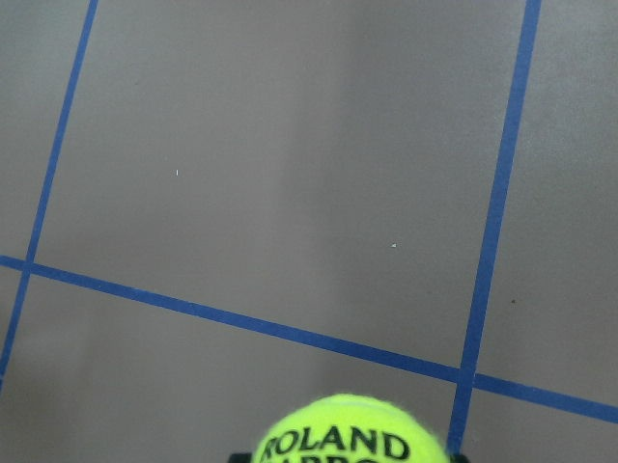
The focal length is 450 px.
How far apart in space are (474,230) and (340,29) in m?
0.194

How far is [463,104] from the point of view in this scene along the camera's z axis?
1.079 feet

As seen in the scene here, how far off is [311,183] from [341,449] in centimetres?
25.4

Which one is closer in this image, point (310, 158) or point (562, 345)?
point (562, 345)

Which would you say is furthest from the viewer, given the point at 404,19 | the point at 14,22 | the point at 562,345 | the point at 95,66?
the point at 14,22

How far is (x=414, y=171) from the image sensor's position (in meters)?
0.332

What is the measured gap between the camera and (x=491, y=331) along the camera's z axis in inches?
11.94

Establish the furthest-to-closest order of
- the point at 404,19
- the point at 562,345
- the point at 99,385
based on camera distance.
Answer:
1. the point at 99,385
2. the point at 404,19
3. the point at 562,345

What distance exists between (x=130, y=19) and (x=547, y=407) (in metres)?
0.475

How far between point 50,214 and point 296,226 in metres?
0.244

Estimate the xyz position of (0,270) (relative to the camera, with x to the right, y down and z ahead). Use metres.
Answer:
(-0.297, 0.039, 0.427)

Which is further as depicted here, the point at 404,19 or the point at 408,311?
the point at 404,19

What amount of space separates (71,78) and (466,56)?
366 millimetres

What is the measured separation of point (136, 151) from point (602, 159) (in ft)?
1.210

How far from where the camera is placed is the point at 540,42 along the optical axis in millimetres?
320

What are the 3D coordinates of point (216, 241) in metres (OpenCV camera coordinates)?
(-0.077, 0.010, 0.369)

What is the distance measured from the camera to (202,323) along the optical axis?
1.191 feet

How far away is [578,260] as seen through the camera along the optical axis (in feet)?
0.966

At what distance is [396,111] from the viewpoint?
34.2 cm

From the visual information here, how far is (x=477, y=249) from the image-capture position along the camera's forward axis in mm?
313

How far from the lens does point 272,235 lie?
1.169 ft

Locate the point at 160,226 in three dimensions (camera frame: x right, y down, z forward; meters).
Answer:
(-0.128, -0.003, 0.386)

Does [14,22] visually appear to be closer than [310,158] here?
No
